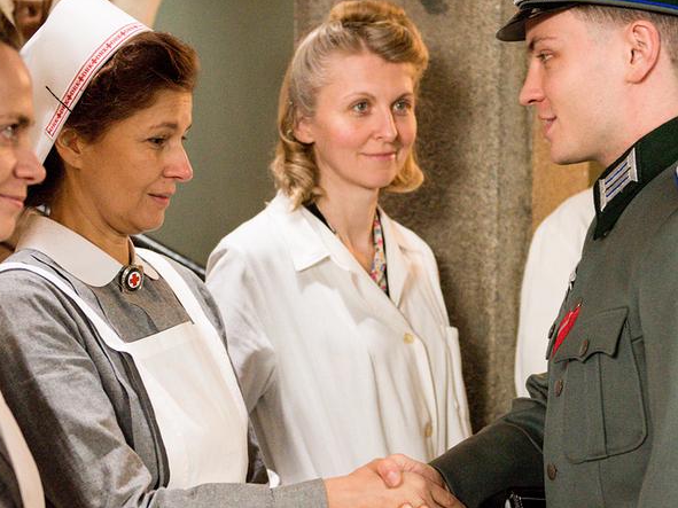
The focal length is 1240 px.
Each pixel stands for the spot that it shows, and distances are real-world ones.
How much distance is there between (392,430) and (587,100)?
101 centimetres

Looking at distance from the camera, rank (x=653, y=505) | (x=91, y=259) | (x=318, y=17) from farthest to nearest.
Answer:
(x=318, y=17) > (x=91, y=259) > (x=653, y=505)

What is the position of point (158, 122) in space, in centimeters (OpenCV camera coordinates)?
(-31, -23, 215)

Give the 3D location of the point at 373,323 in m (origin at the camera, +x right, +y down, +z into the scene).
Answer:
(0.08, 0.15, 2.72)

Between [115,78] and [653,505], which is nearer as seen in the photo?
[653,505]

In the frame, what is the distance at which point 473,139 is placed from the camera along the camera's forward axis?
3412 mm

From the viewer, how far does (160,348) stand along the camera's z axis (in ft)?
6.64

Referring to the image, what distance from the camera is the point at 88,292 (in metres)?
2.01

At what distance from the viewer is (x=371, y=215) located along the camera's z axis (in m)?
2.89

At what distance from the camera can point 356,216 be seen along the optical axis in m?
2.85

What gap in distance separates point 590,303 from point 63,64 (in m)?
0.94

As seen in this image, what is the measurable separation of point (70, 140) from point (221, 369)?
1.53ft

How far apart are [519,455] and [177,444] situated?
663 millimetres

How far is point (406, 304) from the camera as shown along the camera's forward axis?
9.35 ft

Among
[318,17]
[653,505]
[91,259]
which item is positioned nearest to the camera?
[653,505]

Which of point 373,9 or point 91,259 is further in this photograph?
point 373,9

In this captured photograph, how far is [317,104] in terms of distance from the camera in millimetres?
2814

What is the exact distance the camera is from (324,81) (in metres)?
2.81

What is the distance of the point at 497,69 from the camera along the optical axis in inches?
133

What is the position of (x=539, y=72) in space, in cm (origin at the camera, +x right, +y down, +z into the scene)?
(33, -30, 201)

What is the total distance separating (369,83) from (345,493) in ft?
3.53

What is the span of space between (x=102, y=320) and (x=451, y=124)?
165cm

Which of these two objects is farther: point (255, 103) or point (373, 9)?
point (255, 103)
